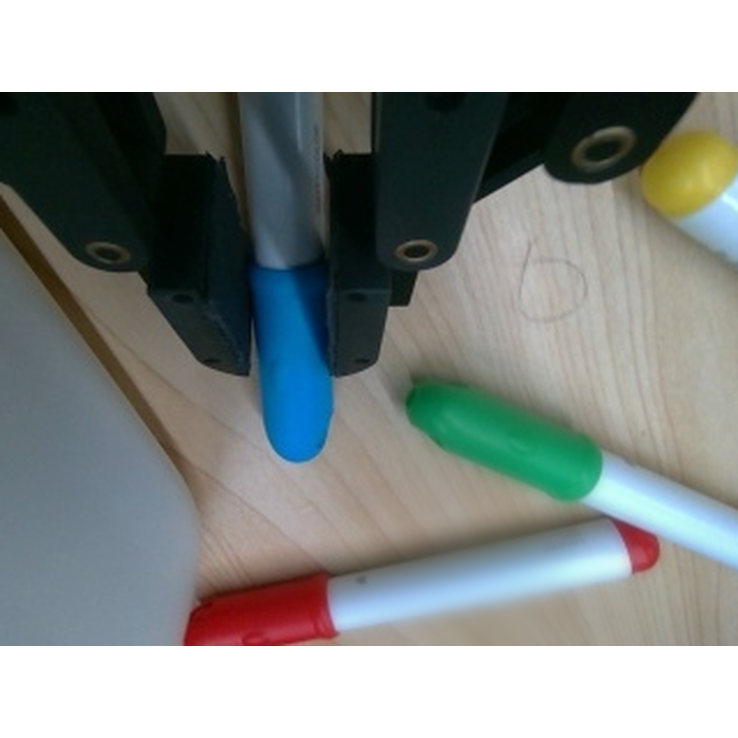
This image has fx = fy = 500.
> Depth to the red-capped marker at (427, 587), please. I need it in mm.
137 millimetres
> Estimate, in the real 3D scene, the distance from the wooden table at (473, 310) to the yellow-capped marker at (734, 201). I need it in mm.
49 millimetres
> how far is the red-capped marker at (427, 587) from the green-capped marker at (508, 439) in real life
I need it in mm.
52 millimetres
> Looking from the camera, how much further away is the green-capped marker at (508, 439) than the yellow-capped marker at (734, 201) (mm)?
20 millimetres
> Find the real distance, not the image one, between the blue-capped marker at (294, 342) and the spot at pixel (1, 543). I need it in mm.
53 millimetres
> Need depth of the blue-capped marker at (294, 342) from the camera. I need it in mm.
90 millimetres
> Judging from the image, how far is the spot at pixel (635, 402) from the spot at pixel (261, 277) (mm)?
97 millimetres
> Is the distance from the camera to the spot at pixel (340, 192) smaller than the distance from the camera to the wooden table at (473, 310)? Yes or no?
yes
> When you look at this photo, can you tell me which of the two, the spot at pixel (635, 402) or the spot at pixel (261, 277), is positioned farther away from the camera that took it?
the spot at pixel (635, 402)
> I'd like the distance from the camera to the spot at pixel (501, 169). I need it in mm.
66 millimetres
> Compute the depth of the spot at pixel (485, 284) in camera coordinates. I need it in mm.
113 millimetres
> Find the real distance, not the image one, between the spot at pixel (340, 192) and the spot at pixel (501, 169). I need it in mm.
23 millimetres
